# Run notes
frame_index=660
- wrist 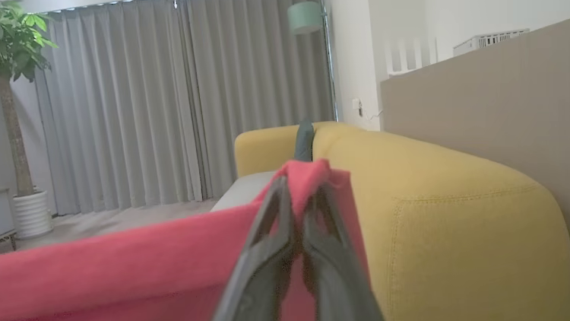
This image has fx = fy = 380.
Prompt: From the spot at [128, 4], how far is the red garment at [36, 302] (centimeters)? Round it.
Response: Around 421 centimetres.

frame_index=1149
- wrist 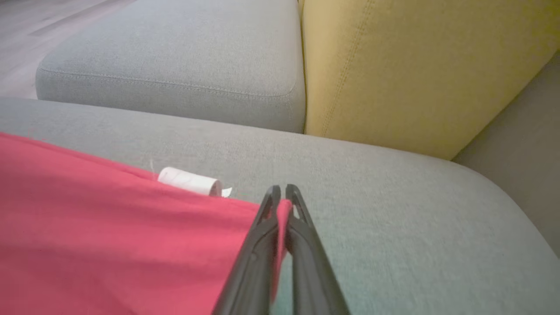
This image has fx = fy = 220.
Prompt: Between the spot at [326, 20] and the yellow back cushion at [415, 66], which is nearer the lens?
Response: Looks like the yellow back cushion at [415, 66].

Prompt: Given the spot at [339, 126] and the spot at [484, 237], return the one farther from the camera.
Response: The spot at [339, 126] is the farther one.

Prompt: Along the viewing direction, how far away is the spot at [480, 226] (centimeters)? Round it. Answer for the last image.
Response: Around 23 centimetres.

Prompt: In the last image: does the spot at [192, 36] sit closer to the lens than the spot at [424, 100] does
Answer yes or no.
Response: no

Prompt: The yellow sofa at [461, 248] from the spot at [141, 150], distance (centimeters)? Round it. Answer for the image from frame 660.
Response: My estimate is 376 centimetres.

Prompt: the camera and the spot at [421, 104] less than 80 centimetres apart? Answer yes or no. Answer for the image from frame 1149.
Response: yes

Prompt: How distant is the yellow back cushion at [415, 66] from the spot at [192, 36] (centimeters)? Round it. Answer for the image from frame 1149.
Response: ~44 centimetres

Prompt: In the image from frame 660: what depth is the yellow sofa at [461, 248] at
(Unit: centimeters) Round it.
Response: It's about 53 centimetres away.

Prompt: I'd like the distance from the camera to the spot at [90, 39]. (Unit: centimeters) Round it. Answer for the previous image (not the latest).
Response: Estimated at 376 centimetres.

